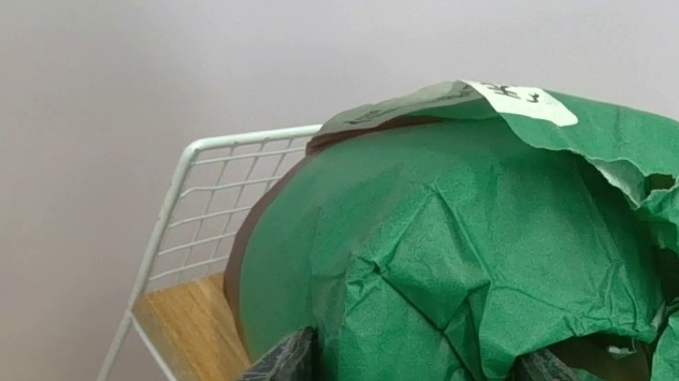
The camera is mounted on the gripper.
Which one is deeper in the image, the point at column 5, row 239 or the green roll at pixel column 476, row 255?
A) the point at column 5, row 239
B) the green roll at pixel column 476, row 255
A
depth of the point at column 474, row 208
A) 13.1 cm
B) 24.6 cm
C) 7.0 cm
A
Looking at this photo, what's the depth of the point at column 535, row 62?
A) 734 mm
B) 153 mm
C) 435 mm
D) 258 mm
C
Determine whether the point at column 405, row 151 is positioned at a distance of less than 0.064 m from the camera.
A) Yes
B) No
B
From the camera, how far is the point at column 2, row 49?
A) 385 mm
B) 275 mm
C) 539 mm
A
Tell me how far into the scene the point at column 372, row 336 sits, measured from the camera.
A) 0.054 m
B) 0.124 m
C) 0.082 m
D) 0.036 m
B
